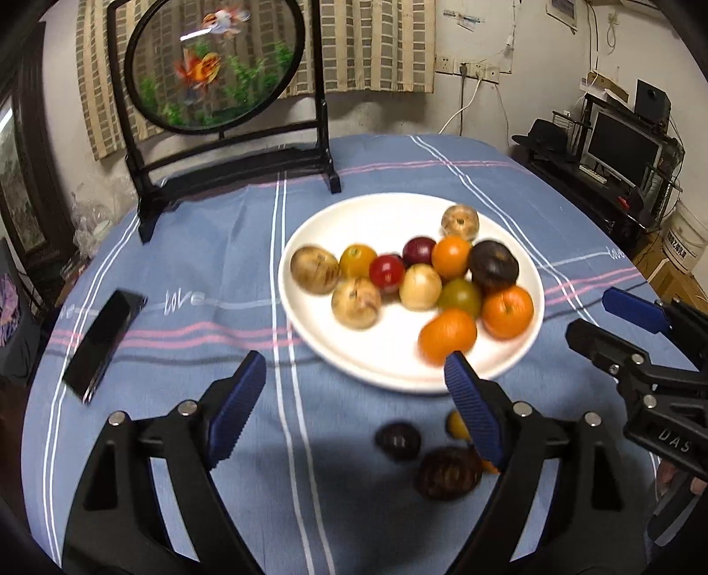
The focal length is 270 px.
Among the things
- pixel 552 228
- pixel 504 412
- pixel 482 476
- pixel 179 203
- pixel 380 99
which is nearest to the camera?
pixel 504 412

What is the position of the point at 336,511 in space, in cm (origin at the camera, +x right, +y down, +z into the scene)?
(-1.1, 14.9, 12.8)

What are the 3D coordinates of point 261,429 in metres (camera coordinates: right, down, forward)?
(-0.068, 0.109, 0.170)

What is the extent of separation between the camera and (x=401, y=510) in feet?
0.416

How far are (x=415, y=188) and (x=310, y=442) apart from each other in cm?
37.1

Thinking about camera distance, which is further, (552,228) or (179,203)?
(179,203)

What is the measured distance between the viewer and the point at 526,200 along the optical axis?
37.3 cm

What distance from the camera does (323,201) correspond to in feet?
1.317

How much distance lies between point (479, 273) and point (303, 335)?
0.136 metres

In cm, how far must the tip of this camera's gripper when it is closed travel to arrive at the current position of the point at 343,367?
4.6

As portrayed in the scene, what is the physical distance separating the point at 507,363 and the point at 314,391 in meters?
0.143

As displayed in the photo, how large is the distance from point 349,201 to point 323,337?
18.0 centimetres

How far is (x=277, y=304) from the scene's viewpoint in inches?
10.01

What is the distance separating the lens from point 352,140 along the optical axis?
568 millimetres

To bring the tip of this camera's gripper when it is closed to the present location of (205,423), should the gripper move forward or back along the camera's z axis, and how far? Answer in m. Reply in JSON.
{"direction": "back", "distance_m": 0.064}

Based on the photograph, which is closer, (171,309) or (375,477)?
(375,477)

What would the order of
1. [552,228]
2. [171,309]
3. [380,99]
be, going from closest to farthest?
1. [171,309]
2. [552,228]
3. [380,99]

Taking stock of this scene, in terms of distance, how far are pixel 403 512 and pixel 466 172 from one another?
1.617ft

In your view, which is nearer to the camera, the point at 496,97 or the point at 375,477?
the point at 375,477

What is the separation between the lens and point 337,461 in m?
0.155

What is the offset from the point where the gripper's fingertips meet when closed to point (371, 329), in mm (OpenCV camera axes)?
(15, 6, 95)

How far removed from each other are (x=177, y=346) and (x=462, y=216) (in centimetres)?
33.2

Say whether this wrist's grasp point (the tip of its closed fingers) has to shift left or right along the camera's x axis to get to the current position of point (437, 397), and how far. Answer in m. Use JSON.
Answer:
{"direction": "right", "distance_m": 0.064}

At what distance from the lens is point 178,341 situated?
0.723 ft

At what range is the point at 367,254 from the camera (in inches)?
9.28

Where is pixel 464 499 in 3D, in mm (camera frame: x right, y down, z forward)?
(74, 147, 126)

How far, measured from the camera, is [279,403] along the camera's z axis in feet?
0.598
